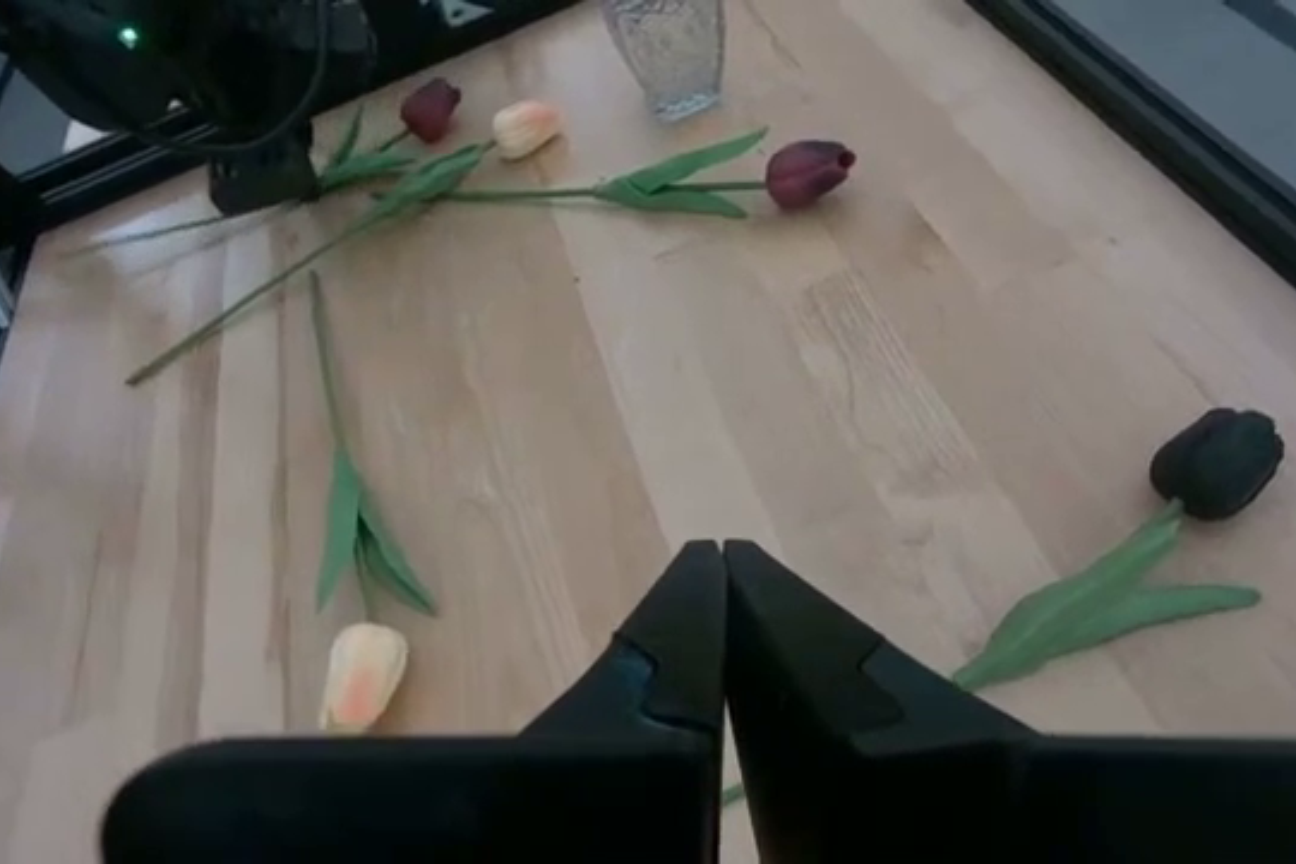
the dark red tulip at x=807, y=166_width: 0.04 m.
